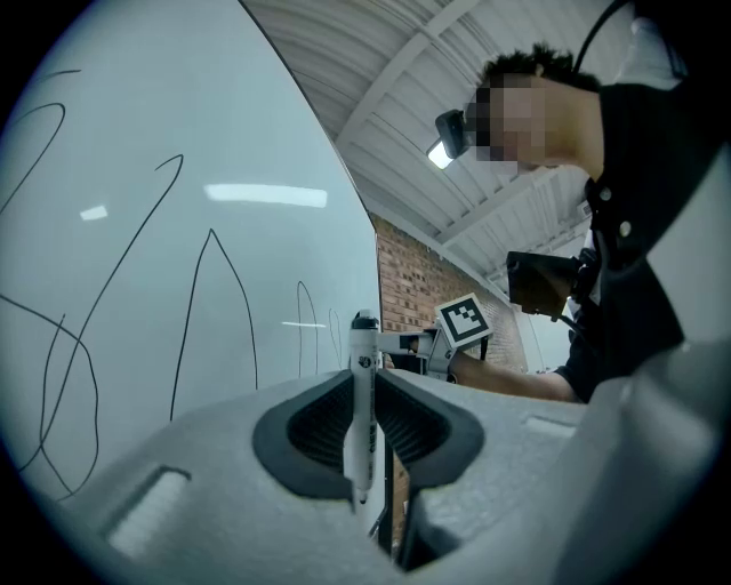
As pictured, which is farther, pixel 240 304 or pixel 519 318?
pixel 519 318

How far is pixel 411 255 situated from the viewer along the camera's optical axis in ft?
5.369

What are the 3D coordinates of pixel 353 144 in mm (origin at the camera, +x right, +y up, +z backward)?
(-119, 1319, -1272)

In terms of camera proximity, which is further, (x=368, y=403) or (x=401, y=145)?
(x=401, y=145)

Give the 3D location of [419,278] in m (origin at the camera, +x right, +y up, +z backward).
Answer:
(0.495, 0.121, -1.569)

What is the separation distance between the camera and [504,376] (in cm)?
20.8

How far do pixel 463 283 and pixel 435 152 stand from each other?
1675mm

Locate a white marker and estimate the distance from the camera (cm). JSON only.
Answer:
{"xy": [362, 406], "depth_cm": 9.8}

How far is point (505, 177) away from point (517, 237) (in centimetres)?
125.8

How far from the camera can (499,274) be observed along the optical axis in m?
2.789

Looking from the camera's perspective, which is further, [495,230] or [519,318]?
[519,318]

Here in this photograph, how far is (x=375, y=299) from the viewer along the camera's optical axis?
0.487 metres

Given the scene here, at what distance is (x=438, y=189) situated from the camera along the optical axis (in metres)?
1.674

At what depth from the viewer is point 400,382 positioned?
0.089 metres

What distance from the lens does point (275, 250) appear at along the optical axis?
162 millimetres

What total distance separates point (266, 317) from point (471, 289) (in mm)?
2673

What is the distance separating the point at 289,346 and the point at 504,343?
3.456 metres

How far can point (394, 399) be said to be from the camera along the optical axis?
0.084 m
